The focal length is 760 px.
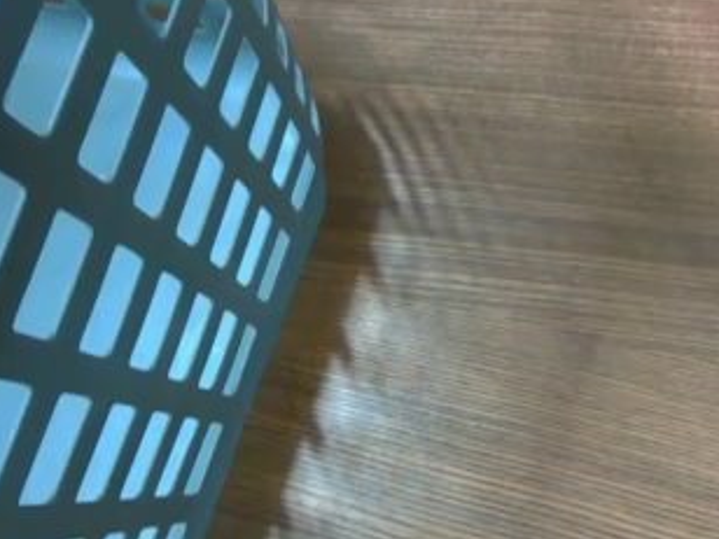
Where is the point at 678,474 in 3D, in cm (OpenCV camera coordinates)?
(11.8, 7.6, 26.6)

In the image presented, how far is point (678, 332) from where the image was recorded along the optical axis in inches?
11.10

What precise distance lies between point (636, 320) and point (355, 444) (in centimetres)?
12.3

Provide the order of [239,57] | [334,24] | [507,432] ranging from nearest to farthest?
1. [239,57]
2. [507,432]
3. [334,24]

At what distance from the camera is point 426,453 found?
298 millimetres

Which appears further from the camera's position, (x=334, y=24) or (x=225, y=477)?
(x=334, y=24)

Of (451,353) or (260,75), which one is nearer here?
(260,75)

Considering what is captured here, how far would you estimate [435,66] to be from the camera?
353 mm

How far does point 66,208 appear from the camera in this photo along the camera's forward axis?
189 millimetres

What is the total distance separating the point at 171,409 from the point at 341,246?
11.3cm

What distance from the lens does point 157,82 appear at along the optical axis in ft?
0.701

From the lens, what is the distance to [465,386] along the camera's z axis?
302 millimetres

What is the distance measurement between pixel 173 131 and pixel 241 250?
58mm

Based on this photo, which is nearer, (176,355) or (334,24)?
(176,355)

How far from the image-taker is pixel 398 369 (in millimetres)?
313

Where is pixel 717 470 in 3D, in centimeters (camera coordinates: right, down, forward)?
(13.2, 7.4, 26.2)

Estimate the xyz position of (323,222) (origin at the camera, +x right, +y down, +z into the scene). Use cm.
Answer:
(-1.5, -2.0, 34.5)

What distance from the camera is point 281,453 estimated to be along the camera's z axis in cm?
31.7

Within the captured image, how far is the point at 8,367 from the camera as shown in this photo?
180mm

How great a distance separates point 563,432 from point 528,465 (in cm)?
1.9

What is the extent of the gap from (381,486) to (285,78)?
0.162 m

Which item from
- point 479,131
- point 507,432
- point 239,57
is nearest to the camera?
point 239,57
